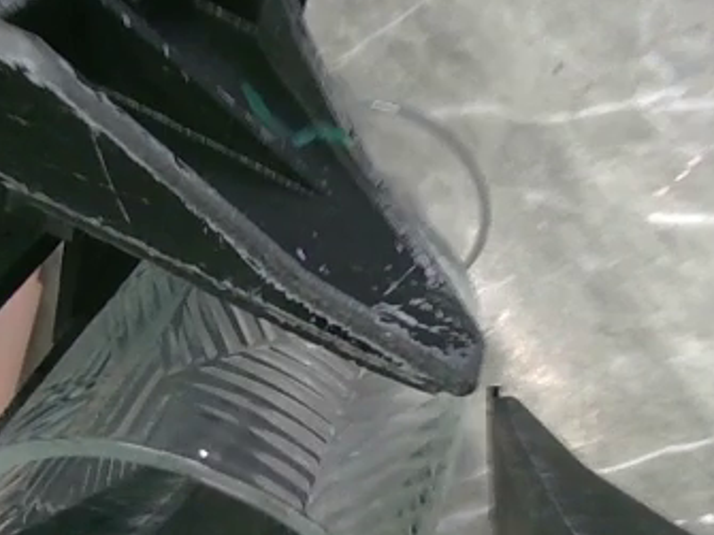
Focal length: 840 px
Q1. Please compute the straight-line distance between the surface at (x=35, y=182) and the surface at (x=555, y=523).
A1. about 8.1 cm

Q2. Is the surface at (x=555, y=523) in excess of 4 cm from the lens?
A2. yes

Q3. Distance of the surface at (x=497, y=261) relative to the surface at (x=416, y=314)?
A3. about 17.7 cm

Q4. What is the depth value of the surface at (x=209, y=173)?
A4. about 12.6 cm

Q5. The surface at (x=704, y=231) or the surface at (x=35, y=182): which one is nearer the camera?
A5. the surface at (x=35, y=182)

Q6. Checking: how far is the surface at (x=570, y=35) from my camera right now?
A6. about 31.4 cm

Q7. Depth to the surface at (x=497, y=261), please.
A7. about 29.4 cm

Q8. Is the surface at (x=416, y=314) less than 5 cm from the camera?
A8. no

